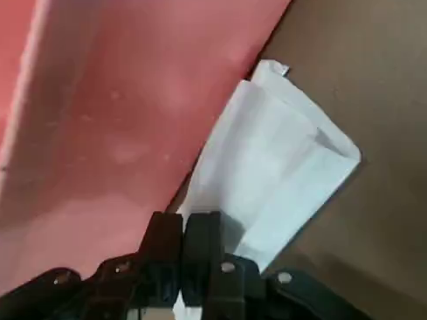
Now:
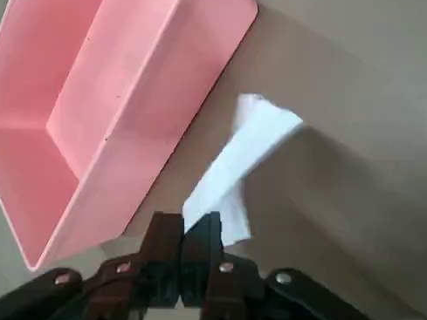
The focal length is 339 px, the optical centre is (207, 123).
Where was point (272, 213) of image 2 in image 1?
out of view
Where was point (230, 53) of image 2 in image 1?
out of view
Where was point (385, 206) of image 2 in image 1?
out of view
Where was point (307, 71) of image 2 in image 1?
out of view
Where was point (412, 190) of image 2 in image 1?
out of view
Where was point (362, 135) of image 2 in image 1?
out of view
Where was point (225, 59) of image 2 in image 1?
out of view
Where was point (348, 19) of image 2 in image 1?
out of view
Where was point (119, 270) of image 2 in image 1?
on the gripper
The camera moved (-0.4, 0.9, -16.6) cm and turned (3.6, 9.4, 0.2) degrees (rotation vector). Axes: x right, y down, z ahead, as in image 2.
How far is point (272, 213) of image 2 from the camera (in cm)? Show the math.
In image 1: out of view, so can't triangulate
Estimated depth ≈ 28.4 cm
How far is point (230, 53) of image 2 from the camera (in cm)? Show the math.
In image 1: out of view, so can't triangulate
Estimated depth ≈ 31.2 cm
